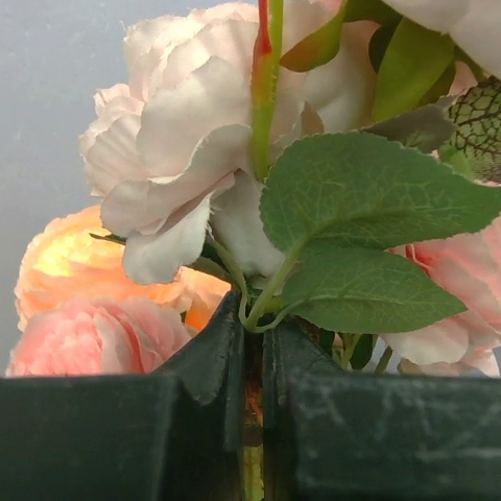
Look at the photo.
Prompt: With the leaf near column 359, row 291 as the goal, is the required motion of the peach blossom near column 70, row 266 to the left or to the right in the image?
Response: right

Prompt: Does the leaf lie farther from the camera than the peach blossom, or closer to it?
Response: closer

